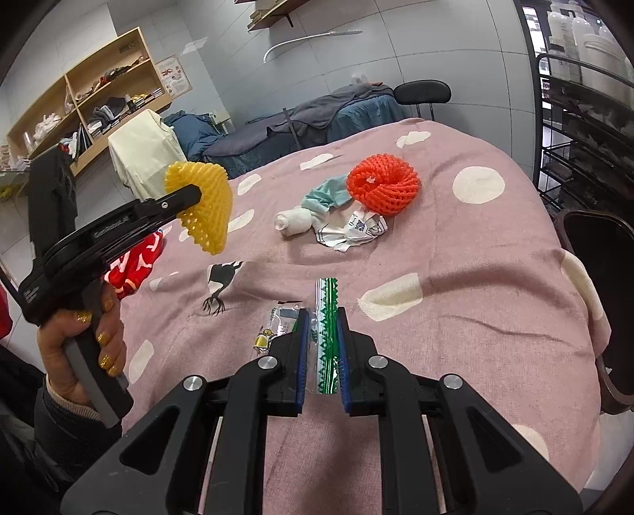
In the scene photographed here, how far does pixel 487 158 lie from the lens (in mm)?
257

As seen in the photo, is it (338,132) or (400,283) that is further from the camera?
(338,132)

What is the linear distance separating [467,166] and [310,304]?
256mm

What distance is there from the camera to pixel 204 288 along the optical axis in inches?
11.52

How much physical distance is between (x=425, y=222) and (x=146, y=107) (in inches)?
82.65

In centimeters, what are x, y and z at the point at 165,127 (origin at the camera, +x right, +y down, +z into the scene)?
(-109.8, -90.8, 129.1)

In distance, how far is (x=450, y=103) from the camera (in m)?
0.96

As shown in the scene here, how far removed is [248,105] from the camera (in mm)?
2177

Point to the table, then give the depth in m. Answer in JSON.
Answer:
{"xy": [476, 285], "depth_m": 0.155}

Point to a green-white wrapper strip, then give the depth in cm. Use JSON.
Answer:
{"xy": [326, 337], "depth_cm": 10.4}

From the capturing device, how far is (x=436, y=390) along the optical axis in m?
0.07

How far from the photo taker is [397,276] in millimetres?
241

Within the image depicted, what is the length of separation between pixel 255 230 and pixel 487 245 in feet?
1.02

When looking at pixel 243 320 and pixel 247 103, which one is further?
pixel 247 103

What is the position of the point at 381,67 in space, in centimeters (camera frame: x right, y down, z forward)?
(35.0, -109.4, 106.8)

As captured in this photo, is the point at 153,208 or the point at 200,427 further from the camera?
the point at 153,208

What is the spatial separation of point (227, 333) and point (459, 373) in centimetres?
20.0

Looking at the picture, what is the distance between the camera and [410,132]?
1.239 ft

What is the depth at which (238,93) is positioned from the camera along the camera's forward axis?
6.953 ft
